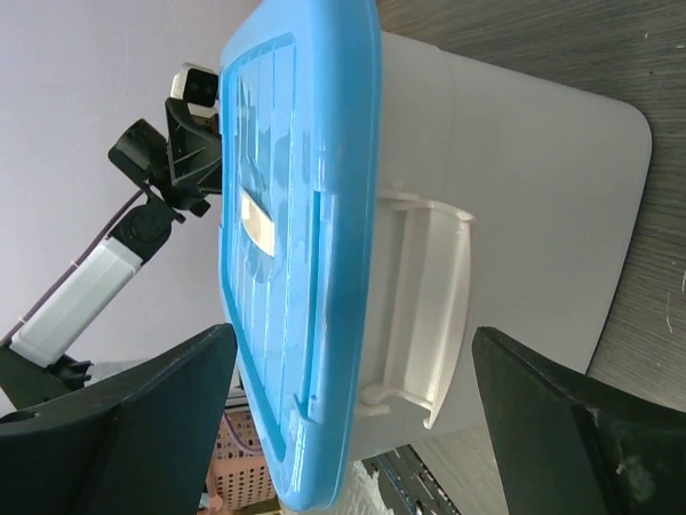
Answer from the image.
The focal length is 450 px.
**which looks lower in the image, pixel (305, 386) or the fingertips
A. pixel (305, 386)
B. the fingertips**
A.

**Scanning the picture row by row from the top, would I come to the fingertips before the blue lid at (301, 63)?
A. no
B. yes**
A.

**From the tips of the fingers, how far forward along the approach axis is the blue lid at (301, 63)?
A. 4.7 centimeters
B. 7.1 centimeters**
B.

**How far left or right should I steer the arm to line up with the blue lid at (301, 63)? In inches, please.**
left 0.7 inches

